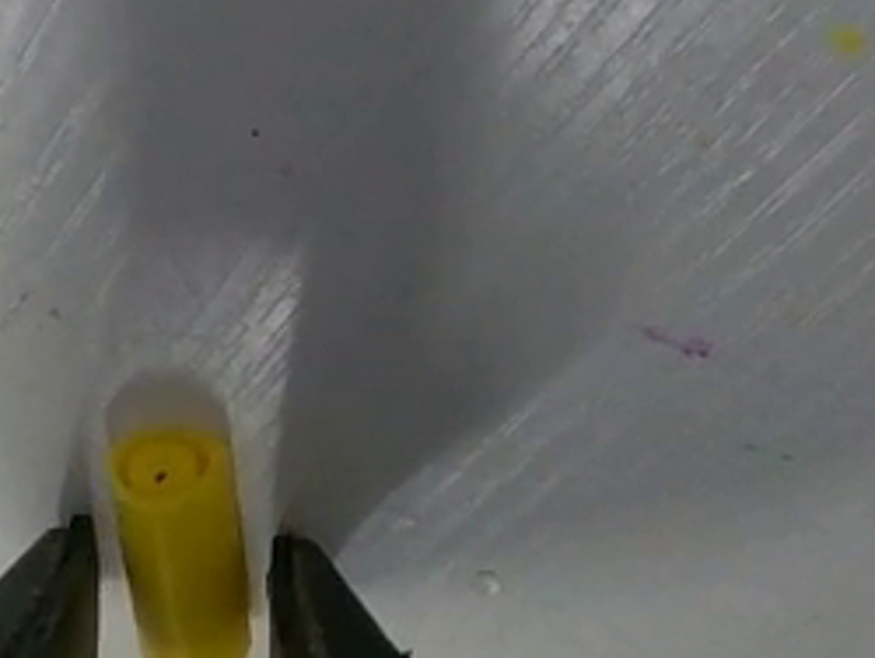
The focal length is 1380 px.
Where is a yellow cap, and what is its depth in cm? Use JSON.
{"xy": [169, 474], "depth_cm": 13.6}
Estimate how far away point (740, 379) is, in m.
0.13
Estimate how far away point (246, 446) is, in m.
0.14
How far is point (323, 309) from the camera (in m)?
0.13
